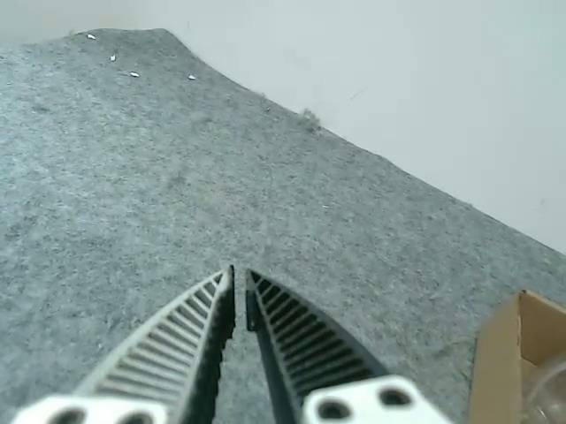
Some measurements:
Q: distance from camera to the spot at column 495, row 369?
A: 23.2 centimetres.
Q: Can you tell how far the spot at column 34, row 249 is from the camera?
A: 22.0 centimetres.
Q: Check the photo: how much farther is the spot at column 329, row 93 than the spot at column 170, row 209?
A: 20.7 centimetres.
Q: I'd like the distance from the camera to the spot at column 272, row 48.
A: 48.9 centimetres.
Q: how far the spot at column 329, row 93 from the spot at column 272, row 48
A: 9.2 centimetres.
